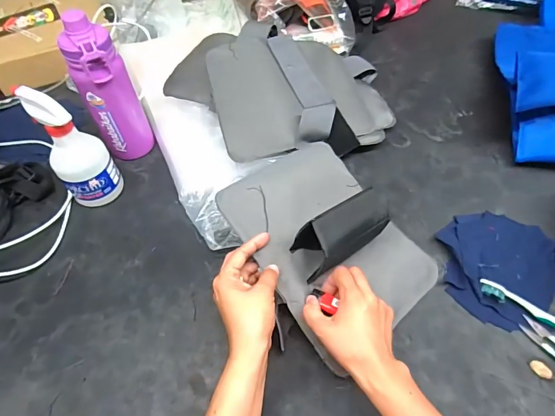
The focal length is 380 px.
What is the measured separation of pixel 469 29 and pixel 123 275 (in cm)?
90.0

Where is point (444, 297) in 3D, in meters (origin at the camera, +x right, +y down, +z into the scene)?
(0.222, 0.119, 0.496)

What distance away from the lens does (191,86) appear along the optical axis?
66.8 cm

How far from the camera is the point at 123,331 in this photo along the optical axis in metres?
0.492

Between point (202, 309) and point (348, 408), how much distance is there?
8.55 inches

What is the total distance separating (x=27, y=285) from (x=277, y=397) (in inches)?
14.98

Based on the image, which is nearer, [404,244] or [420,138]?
[404,244]

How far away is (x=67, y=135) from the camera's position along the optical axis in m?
0.533

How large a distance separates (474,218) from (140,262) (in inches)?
19.67

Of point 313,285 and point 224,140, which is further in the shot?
point 224,140

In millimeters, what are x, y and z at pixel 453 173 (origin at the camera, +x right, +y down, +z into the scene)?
(295, -58, 626)

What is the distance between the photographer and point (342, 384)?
44.1 cm

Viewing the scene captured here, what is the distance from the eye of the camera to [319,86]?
25.37 inches

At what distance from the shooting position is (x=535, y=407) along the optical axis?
0.418 meters

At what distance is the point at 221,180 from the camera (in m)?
0.603

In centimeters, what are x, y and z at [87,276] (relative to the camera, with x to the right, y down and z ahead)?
(-27.3, 9.9, 54.3)

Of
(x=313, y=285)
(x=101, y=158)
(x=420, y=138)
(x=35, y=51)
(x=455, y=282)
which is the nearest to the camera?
(x=313, y=285)

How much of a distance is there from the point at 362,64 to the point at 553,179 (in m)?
0.382

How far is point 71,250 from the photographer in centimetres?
56.6

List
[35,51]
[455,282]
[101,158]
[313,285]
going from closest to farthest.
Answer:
[313,285], [455,282], [101,158], [35,51]

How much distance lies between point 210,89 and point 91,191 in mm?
254

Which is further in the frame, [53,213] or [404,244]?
[53,213]

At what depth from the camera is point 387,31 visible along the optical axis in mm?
869
